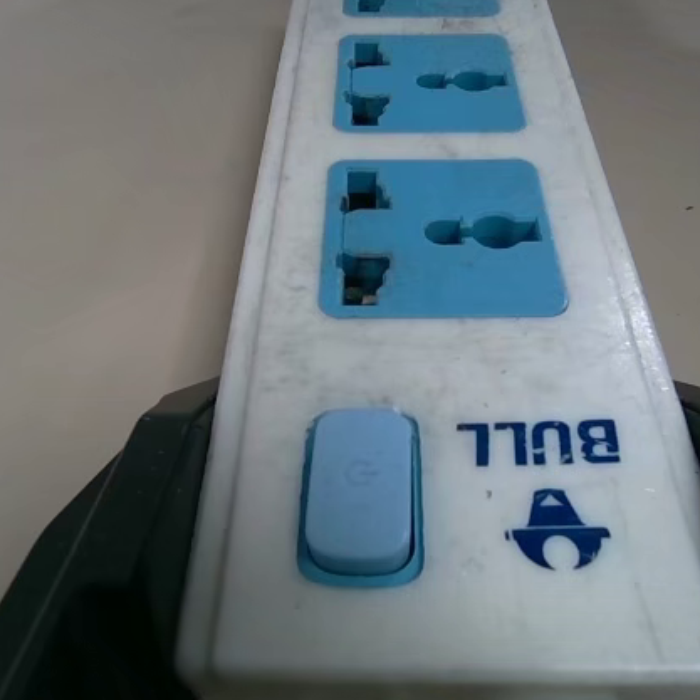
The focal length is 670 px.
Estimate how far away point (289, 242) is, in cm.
9.4
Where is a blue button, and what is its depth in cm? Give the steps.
Location: (360, 475)
Opposite edges: (357, 575), (360, 410)
Apparent size = √((360 - 357)² + (575 - 410)²) = 165 px
Real size ≈ 1.7 cm
Depth = focal length · real size / apparent size = 670 · 1.7 / 165 = 6.9 cm
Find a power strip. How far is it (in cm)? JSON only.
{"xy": [457, 524], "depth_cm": 6.7}
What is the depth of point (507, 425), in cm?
7.4
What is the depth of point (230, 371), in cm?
8.0
